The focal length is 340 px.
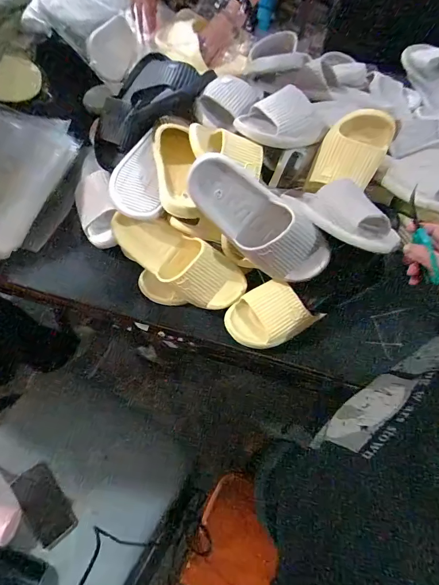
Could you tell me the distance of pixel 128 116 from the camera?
0.65 metres

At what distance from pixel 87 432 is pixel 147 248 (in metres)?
0.51

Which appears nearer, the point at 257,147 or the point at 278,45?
the point at 257,147

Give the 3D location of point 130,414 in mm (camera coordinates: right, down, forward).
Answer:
(-221, 302, 845)

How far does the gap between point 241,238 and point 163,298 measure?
19.4 centimetres

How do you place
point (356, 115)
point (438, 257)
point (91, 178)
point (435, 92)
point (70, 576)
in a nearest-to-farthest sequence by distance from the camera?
point (438, 257)
point (356, 115)
point (91, 178)
point (70, 576)
point (435, 92)

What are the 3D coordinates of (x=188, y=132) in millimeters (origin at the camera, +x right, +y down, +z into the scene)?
(-54, -276, 589)

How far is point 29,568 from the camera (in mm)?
721

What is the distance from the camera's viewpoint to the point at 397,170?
0.59 m

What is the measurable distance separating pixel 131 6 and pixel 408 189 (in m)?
1.10

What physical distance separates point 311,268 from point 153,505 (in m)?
0.69

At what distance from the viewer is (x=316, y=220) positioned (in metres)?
0.54

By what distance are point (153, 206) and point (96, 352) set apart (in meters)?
0.41

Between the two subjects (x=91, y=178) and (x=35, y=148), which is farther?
(x=35, y=148)

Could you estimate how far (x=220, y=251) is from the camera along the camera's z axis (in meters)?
0.61

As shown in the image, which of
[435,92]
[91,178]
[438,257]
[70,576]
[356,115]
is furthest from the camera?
[435,92]

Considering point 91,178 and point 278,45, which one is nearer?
point 91,178

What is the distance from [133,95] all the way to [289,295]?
1.527ft

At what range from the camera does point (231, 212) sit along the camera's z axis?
1.789 ft

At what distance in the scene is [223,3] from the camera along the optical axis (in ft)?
3.22

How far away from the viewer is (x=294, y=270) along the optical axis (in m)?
0.57

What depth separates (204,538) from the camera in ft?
2.63

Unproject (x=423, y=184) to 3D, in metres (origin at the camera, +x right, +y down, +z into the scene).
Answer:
(0.339, -0.179, 0.567)
